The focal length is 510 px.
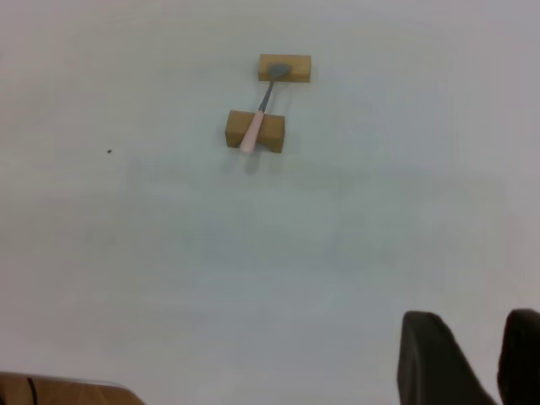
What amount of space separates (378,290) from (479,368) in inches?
4.10

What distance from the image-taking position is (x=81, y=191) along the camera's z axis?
20.59 inches

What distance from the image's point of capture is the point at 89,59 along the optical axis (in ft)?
1.99

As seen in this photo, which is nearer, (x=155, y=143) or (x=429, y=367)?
(x=429, y=367)

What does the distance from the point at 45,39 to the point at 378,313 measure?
1.629 ft

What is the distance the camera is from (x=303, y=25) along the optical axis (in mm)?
631

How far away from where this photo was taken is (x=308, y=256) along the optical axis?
0.49m

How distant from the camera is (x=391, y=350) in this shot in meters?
0.45

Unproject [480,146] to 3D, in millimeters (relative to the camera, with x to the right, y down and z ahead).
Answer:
(227, -64, 548)

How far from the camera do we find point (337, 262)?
486 millimetres

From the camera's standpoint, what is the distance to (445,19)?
63.4 cm

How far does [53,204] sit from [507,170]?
0.46 m

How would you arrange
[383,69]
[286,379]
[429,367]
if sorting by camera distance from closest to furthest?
[429,367] → [286,379] → [383,69]

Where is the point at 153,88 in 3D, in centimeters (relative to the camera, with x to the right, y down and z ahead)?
(-12.8, -13.5, 58.6)

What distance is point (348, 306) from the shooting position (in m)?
0.47

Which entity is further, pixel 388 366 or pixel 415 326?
pixel 388 366

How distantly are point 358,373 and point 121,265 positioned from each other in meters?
0.24

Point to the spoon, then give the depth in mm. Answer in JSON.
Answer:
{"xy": [257, 118], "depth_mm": 537}
